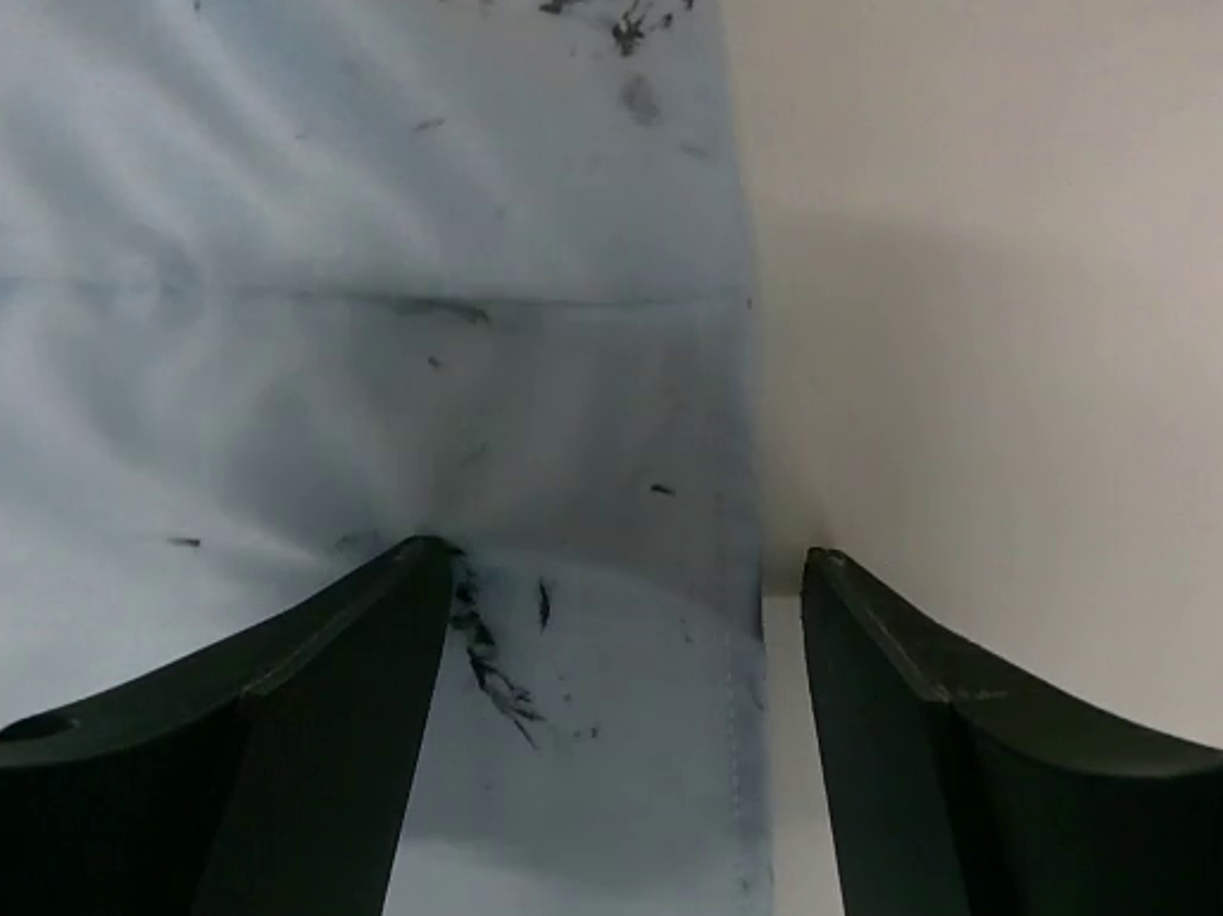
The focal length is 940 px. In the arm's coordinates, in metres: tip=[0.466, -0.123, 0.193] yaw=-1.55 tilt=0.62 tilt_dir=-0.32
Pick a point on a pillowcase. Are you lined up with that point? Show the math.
Pillowcase: pixel (255, 239)
Spot straight below the gripper: (613, 554)
Error right in the picture: about -0.052 m
Error up in the picture: about 0.050 m
Picture right, in the arm's axes = (cos(yaw), sin(yaw)) = (cos(-1.55), sin(-1.55)) = (0.021, -1.000)
Picture up, in the arm's axes = (-sin(yaw), cos(yaw)) = (1.000, 0.021)
Move = error right * picture right + error up * picture up = -0.052 * (0.021, -1.000) + 0.050 * (1.000, 0.021) = (0.049, 0.053) m
Goal = tip + move = (0.466, -0.123) + (0.049, 0.053) = (0.515, -0.070) m
Length of the move = sqrt(0.049^2 + 0.053^2) = 0.072 m
Lined up (within 0.02 m)? 0.072 >= 0.02, so no
